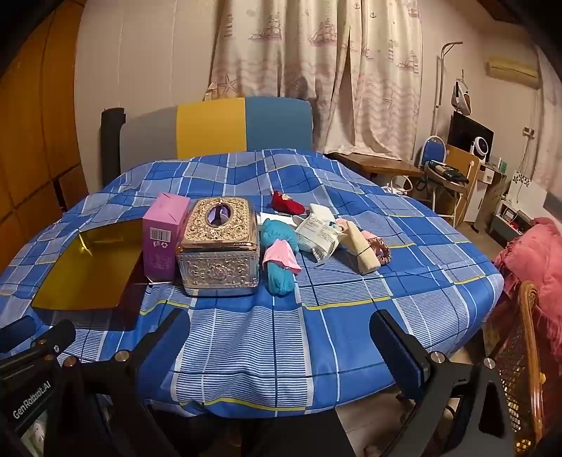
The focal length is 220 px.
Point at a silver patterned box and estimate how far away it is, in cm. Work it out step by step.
Pixel: (217, 254)
Edge pixels: (177, 246), (259, 246)
Size in the image = 259 - 177 = 82 px
Real size ≈ 11.5 cm
Distance from the camera = focal length · real size / size in the image = 220 · 11.5 / 82 = 30.9 cm
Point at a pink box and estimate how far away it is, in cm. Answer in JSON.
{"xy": [164, 219], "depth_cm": 28.6}
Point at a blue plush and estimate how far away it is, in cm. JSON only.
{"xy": [280, 278], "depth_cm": 32.8}
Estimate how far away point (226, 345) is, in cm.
25.9
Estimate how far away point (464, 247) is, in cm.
48.2
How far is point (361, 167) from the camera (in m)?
1.027
